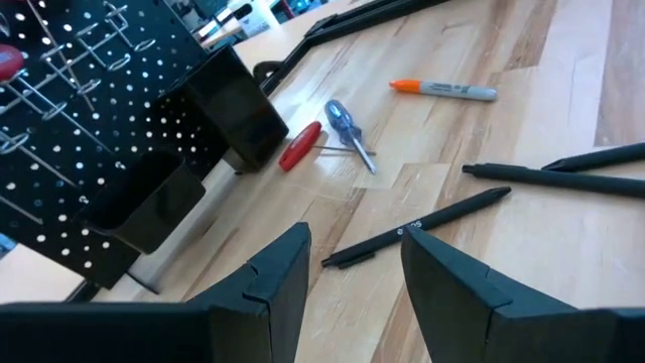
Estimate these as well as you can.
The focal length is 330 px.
**Question:** The thin silver shaft at pixel x=370, y=165 sideways from the fingers: how far?
**Answer:** right 3.0 centimeters

**Question:** Please say distance from gripper finger tip until the blue screwdriver at pixel x=339, y=117.
**Answer:** 28.5 centimeters

